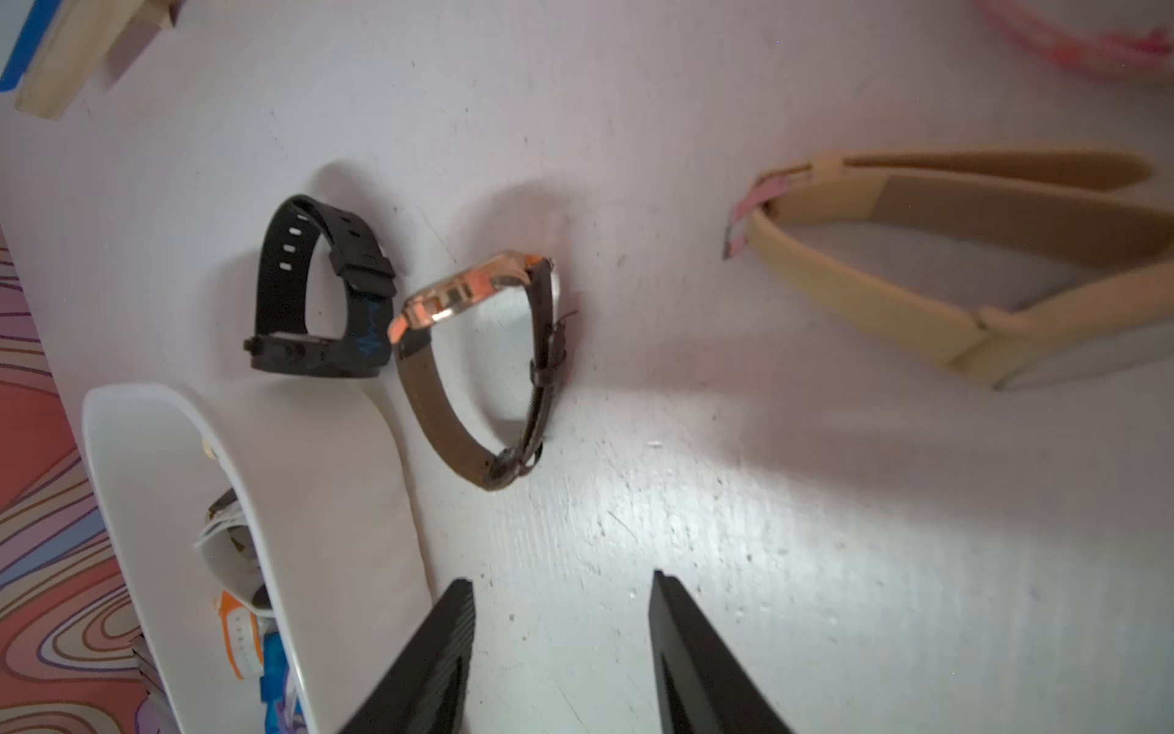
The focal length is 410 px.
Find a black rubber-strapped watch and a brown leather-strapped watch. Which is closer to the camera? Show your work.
Black rubber-strapped watch: pixel (291, 353), depth ≈ 14.5 cm
Brown leather-strapped watch: pixel (511, 268), depth ≈ 11.2 cm
Depths: 11.2 < 14.5
Closer: brown leather-strapped watch
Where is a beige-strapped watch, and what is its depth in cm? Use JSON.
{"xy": [1025, 200], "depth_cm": 7.4}
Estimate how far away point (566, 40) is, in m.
0.12
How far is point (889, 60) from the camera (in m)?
0.09
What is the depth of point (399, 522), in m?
0.19
